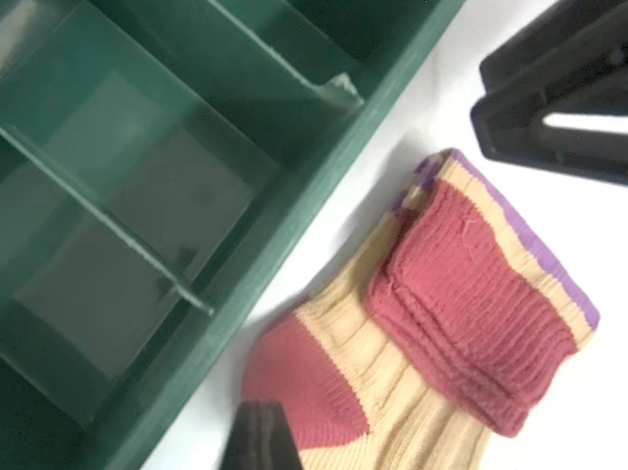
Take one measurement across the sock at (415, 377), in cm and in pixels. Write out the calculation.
Physical size: about 8.1 cm
Edges: (321, 290), (485, 443)
Apparent size = sqrt((485 - 321)^2 + (443 - 290)^2) = 224 px
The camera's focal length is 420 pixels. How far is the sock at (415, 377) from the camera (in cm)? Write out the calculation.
Distance = focal length * physical size / apparent size = 420 * 8.1 / 224 = 15.2 cm
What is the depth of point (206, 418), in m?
0.16
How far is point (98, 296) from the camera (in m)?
0.16
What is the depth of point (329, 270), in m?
0.18
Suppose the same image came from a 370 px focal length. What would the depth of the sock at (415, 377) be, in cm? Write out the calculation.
Distance = focal length * physical size / apparent size = 370 * 8.1 / 224 = 13.4 cm
